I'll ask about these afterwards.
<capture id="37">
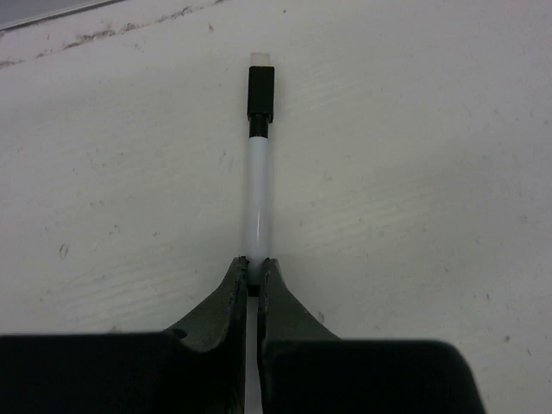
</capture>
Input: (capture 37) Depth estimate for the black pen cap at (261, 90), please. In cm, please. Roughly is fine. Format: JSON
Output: {"value_cm": 15}
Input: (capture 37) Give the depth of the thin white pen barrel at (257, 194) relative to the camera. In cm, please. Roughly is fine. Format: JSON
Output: {"value_cm": 15}
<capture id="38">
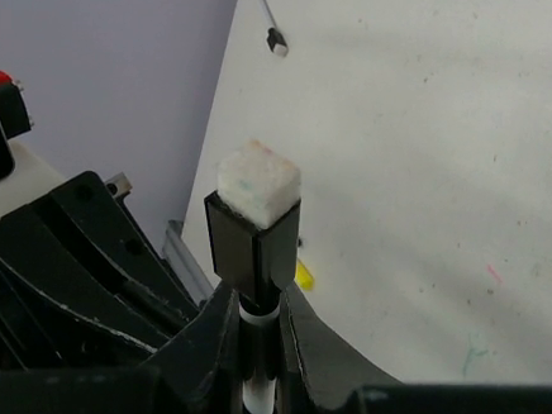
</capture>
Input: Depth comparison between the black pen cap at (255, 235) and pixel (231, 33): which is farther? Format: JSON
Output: {"value": "pixel (231, 33)"}
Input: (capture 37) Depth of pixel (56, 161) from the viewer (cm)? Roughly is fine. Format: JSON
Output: {"value_cm": 16}
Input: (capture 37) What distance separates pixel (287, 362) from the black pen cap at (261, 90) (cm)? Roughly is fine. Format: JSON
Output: {"value_cm": 14}
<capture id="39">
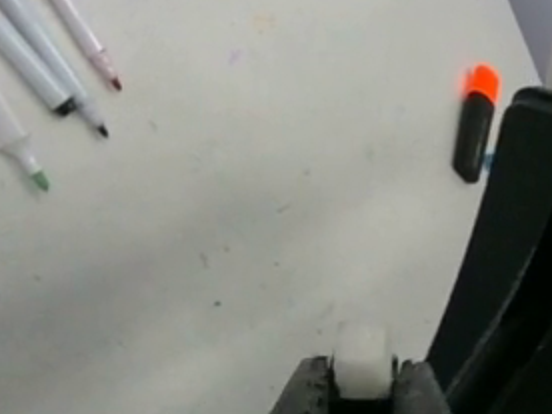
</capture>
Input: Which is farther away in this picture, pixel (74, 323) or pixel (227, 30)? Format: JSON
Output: {"value": "pixel (227, 30)"}
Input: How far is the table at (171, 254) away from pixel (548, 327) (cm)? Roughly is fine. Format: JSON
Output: {"value_cm": 22}
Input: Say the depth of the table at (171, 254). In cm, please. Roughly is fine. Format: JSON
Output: {"value_cm": 36}
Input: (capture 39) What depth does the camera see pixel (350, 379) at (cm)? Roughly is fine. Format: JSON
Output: {"value_cm": 13}
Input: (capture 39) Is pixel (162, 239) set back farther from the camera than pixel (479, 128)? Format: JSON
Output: {"value": false}
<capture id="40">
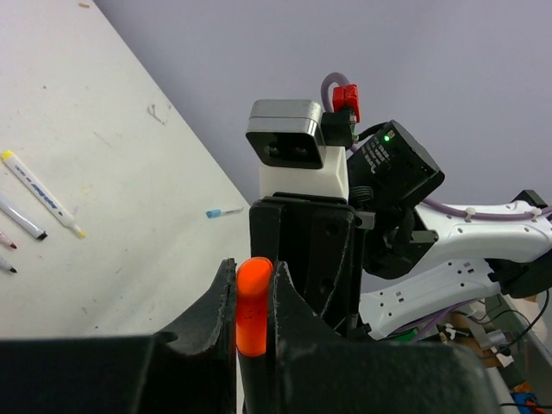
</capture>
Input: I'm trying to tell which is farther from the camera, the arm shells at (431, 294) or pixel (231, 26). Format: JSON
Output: {"value": "pixel (231, 26)"}
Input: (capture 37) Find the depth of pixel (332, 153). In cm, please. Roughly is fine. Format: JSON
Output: {"value_cm": 16}
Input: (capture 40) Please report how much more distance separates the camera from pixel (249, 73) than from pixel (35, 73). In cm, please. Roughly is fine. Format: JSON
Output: {"value_cm": 28}
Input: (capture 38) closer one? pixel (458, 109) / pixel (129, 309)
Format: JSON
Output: {"value": "pixel (129, 309)"}
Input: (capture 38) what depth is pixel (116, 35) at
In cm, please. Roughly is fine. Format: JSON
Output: {"value_cm": 63}
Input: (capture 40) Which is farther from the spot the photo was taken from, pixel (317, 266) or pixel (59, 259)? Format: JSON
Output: {"value": "pixel (59, 259)"}
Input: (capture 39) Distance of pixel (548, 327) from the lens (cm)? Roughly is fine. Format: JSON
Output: {"value_cm": 16}
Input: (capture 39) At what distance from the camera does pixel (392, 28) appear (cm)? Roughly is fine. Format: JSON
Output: {"value_cm": 54}
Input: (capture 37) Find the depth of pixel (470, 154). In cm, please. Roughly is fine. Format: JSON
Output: {"value_cm": 16}
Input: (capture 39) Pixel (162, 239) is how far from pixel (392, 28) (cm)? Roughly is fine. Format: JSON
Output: {"value_cm": 27}
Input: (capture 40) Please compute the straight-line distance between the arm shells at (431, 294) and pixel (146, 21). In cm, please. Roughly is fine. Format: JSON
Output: {"value_cm": 75}
